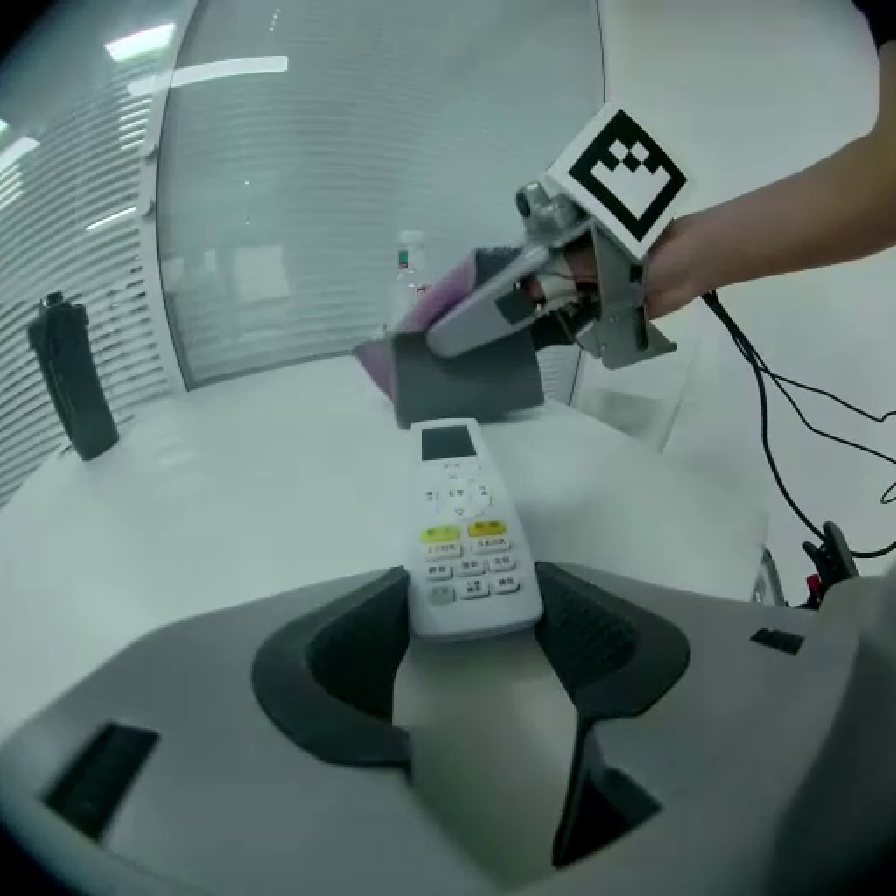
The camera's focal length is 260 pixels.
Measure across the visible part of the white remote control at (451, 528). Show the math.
Physical span ≈ 4.5 cm
Edges: (407, 534), (518, 521)
Span in pixels = √((518 - 407)² + (534 - 521)²) = 112 px
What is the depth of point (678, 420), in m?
0.601
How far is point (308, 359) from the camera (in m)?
0.454
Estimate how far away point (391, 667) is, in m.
0.072
